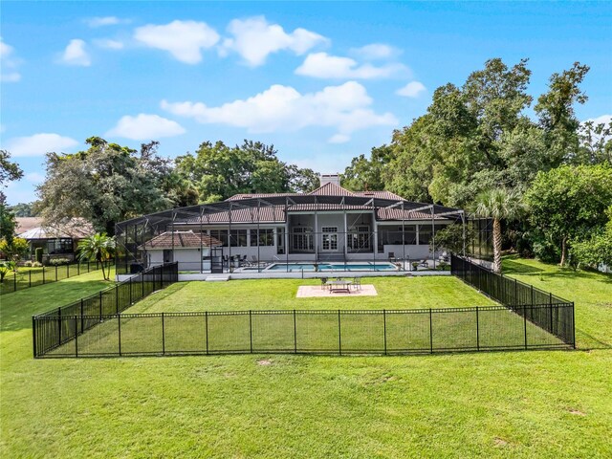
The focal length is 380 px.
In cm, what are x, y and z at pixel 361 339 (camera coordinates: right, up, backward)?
(152, -300, -1041)

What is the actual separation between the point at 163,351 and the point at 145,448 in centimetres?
408

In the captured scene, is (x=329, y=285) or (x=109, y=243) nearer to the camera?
(x=329, y=285)

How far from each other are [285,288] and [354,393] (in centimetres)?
1149

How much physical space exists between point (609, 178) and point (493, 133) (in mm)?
9023

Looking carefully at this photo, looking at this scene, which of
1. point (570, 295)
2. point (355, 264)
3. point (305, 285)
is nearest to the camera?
point (570, 295)

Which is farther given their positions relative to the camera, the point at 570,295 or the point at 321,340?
the point at 570,295

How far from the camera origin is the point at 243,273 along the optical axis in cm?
2227

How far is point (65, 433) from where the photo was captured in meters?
6.27

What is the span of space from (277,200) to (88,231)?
2105 centimetres

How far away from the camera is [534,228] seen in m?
25.5

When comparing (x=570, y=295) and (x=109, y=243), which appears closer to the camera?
(x=570, y=295)

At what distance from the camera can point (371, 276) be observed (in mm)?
21594

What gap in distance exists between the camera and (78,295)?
720 inches

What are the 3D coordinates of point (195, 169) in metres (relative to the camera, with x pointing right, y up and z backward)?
(-13.76, 7.44, -47.78)

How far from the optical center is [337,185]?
119 ft

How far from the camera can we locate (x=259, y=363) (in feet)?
29.6

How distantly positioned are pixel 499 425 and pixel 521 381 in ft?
6.56

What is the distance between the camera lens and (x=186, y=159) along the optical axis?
4875 cm

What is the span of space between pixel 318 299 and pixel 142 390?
911cm

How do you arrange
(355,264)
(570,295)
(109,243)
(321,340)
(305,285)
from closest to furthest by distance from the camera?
(321,340)
(570,295)
(305,285)
(109,243)
(355,264)

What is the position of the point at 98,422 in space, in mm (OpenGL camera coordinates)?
(-3544, -3299, -6566)

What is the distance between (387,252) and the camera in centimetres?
3069
